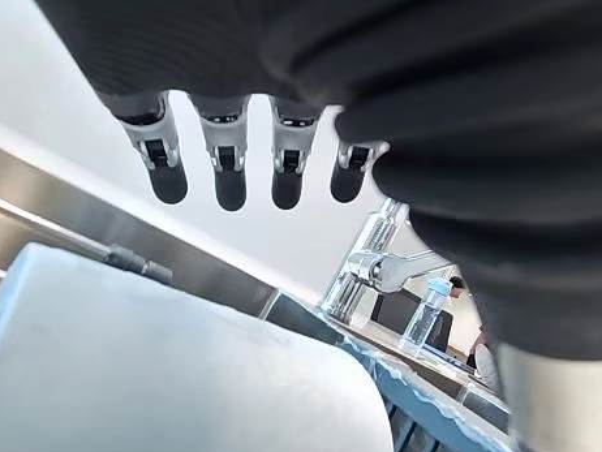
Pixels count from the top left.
true distance the spot at pixel 597,13 to the spot at pixel 0,266 (inches)	14.1
less depth (the spot at pixel 340,357 vs the spot at pixel 216,404)	spot at pixel 216,404
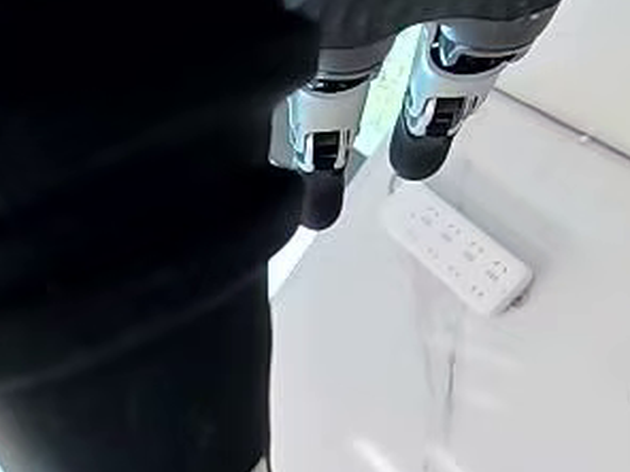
true distance the spot at pixel 407,392 to the spot at pixel 537,222 (inches)	9.6
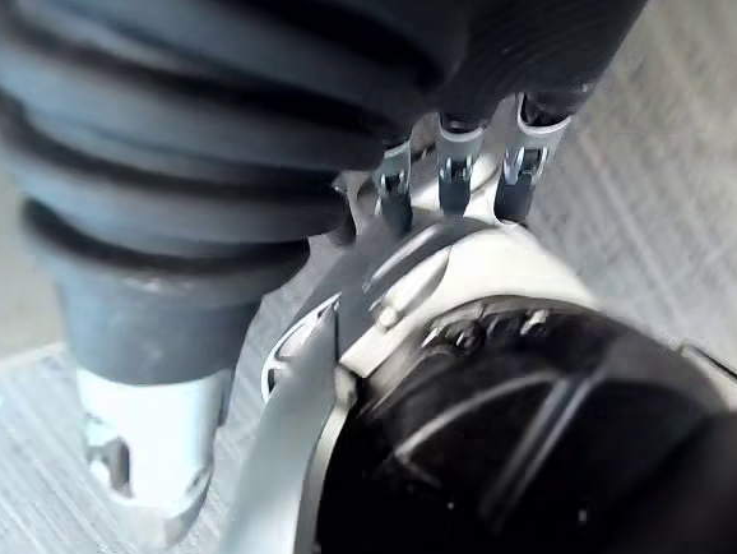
true distance the spot at pixel 593,326 to the spot at pixel 483,370 (inches)	1.2
